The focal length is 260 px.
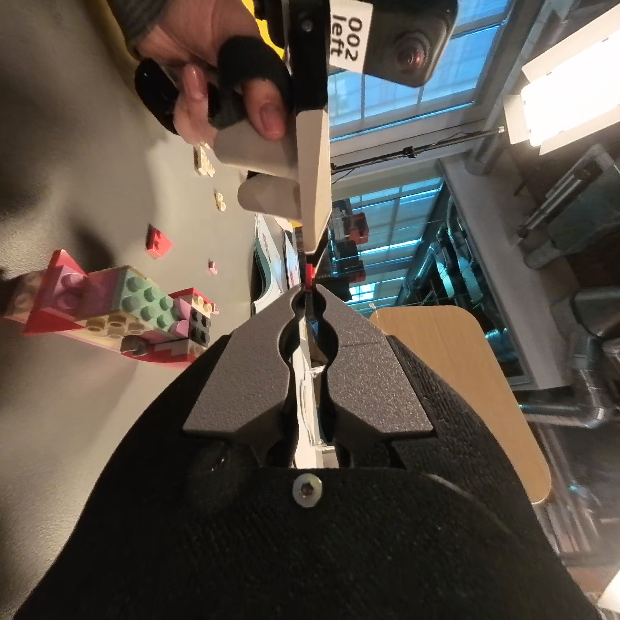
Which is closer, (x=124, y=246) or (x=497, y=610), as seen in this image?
(x=497, y=610)

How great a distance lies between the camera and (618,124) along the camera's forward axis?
2.023 m

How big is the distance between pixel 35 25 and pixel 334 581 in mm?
209

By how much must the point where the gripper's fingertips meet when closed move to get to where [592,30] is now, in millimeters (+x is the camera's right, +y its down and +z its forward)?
(813, -791, 595)

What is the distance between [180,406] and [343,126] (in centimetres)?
399.9

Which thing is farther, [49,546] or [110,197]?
[110,197]

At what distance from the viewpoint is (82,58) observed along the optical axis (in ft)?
0.422

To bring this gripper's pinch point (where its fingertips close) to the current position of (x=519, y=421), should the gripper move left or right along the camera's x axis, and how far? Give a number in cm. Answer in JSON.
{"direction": "right", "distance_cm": 35.4}

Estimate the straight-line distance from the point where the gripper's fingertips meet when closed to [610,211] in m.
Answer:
2.815

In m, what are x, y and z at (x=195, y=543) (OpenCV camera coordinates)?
(-0.019, 0.039, 0.043)

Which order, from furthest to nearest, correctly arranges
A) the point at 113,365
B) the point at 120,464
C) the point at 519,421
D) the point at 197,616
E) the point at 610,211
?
1. the point at 610,211
2. the point at 519,421
3. the point at 113,365
4. the point at 120,464
5. the point at 197,616

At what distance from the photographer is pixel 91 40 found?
0.447ft

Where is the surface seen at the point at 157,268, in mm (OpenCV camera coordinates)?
(-91, -24, 154)

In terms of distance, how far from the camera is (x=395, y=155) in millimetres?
999

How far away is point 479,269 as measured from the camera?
11.634 feet

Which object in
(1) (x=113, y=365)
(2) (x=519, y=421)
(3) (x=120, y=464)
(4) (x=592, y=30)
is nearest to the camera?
(3) (x=120, y=464)

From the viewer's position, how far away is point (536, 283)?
8.918 feet

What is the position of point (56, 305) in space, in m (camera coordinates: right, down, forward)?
(-0.079, -0.001, 0.081)

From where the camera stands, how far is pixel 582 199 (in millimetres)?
2042

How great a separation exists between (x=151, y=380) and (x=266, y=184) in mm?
138

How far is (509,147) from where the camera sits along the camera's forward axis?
3.174 meters

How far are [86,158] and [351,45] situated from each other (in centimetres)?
17.9

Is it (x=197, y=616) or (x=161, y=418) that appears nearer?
(x=197, y=616)

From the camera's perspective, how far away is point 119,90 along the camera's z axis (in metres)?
0.151

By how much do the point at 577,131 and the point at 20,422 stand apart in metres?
1.297

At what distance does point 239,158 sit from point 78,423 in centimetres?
13.3

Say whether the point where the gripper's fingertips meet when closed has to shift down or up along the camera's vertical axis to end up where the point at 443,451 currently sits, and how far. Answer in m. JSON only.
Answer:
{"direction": "down", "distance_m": 0.046}
